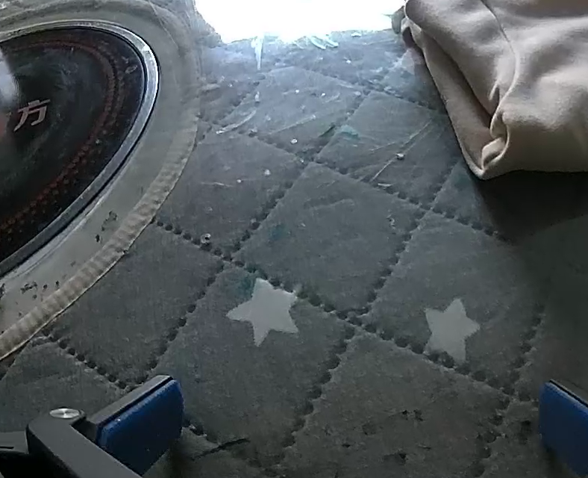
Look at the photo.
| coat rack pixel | Coat rack not found |
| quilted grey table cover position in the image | <345, 245> |
